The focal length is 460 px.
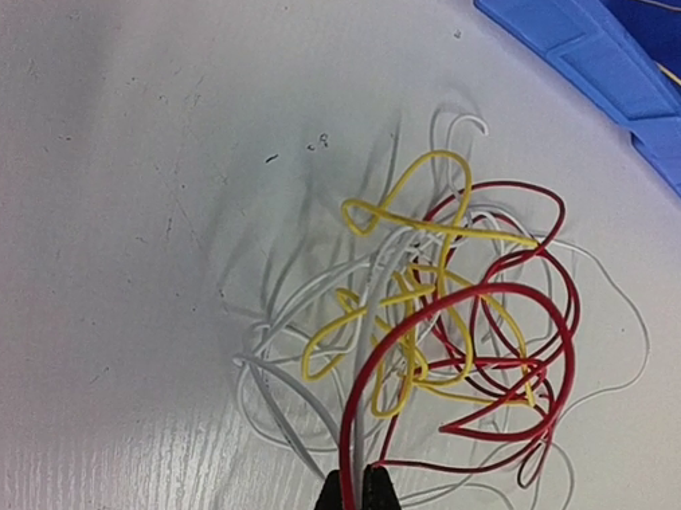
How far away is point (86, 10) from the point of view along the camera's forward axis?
11.2cm

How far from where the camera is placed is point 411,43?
16.6 cm

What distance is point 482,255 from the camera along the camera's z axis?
0.185 meters

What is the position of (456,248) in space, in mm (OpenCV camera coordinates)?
(46, -2, 178)

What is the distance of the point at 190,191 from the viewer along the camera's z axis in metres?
0.131

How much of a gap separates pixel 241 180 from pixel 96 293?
56 millimetres

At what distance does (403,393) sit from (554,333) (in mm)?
102

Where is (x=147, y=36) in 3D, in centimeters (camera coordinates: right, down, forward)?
(-6.0, -6.7, 12.1)

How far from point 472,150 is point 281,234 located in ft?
0.294

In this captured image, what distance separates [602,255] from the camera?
232mm

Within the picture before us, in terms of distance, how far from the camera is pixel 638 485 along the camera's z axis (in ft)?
0.938

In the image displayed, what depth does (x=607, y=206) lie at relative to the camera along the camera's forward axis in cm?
23.3

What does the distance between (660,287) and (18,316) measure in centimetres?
36.3

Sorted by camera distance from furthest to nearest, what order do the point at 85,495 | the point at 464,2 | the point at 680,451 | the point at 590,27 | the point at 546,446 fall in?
the point at 680,451
the point at 546,446
the point at 464,2
the point at 590,27
the point at 85,495

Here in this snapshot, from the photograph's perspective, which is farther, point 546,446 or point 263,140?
point 546,446

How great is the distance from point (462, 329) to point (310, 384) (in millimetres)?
61

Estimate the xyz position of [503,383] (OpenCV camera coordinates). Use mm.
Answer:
(73, 58, 193)

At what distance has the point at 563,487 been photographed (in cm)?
22.8

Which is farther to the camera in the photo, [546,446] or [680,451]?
[680,451]

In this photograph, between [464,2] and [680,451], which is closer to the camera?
[464,2]

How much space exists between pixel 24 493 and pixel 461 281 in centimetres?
17.4

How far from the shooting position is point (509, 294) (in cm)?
19.3

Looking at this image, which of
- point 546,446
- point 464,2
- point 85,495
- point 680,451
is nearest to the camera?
point 85,495
